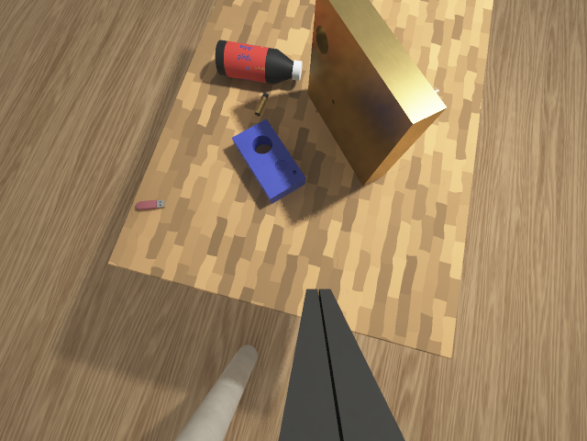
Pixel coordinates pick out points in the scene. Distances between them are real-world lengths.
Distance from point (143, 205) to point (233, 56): 291 millimeters
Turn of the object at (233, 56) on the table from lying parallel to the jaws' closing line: 10°
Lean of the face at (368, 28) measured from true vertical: 90°
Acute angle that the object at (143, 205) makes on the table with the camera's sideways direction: 6°
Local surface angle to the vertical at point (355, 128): 0°
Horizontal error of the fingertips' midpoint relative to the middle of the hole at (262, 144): 226 millimeters
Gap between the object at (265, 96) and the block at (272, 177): 27 millimeters
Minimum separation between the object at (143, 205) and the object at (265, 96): 218 millimeters
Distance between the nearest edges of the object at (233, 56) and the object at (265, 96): 17 millimeters
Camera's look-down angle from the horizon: 78°
